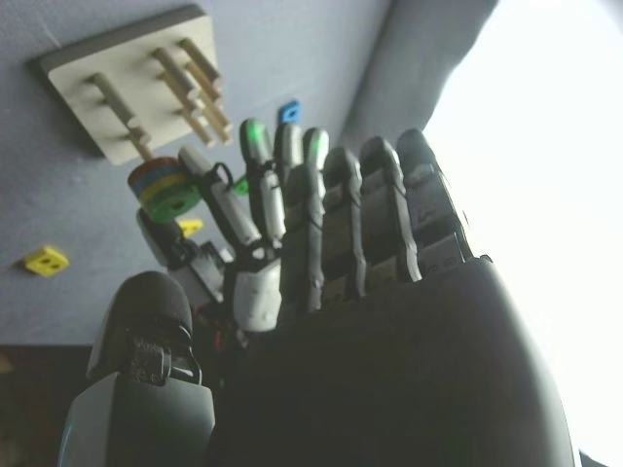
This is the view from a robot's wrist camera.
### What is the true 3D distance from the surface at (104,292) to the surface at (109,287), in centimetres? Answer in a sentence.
The real-world distance between the surface at (104,292) and the surface at (109,287) is approximately 0.9 cm.

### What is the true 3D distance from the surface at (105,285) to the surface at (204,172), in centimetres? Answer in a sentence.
The real-world distance between the surface at (105,285) and the surface at (204,172) is approximately 31.0 cm.

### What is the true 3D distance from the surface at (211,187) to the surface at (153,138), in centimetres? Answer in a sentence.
The real-world distance between the surface at (211,187) and the surface at (153,138) is approximately 12.1 cm.

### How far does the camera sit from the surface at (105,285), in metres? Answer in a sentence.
Looking through the camera, the surface at (105,285) is about 0.407 m away.

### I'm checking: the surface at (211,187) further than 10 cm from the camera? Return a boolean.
True

